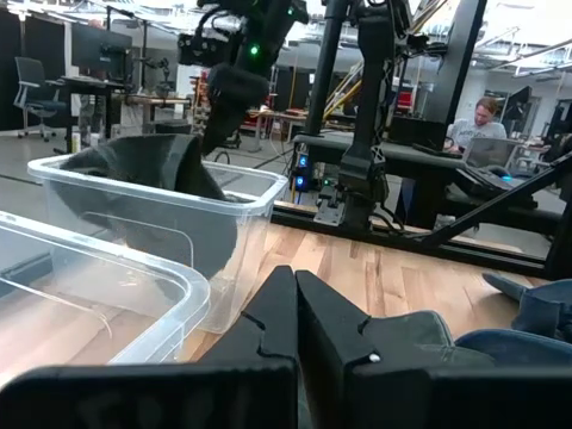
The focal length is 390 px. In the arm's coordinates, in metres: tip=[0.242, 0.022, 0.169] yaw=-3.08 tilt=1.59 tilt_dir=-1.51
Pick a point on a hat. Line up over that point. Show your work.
Hat: at (153, 167)
Where the gripper would land: below the picture
Error right in the picture ≈ -0.146 m
Error up in the picture ≈ 0.392 m
Picture right, in the arm's axes = (cos(yaw), sin(yaw)) = (cos(-3.08), sin(-3.08)) = (-0.998, -0.062)
Picture up, in the arm's axes = (-sin(yaw), cos(yaw)) = (0.062, -0.998)
Move = error right × picture right + error up × picture up = -0.146 × (-0.998, -0.062) + 0.392 × (0.062, -0.998) = (0.170, -0.382) m
Goal = tip + move = (0.242, 0.022) + (0.170, -0.382) = (0.412, -0.360) m
Distance to move = √(0.170² + (-0.382)²) = 0.418 m
Lined up to begin with (within 0.02 m)? 0.418 ≥ 0.02, so no
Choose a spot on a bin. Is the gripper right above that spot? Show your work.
Bin: at (181, 209)
Where the gripper would land: below the picture
Error right in the picture ≈ -0.086 m
Error up in the picture ≈ 0.278 m
Picture right, in the arm's axes = (cos(yaw), sin(yaw)) = (cos(-3.08), sin(-3.08)) = (-0.998, -0.062)
Picture up, in the arm's axes = (-sin(yaw), cos(yaw)) = (0.062, -0.998)
Move = error right × picture right + error up × picture up = -0.086 × (-0.998, -0.062) + 0.278 × (0.062, -0.998) = (0.103, -0.272) m
Goal = tip + move = (0.242, 0.022) + (0.103, -0.272) = (0.345, -0.250) m
Distance to move = √(0.103² + (-0.272)²) = 0.291 m
Lined up (within 0.02 m)? 0.291 ≥ 0.02, so no
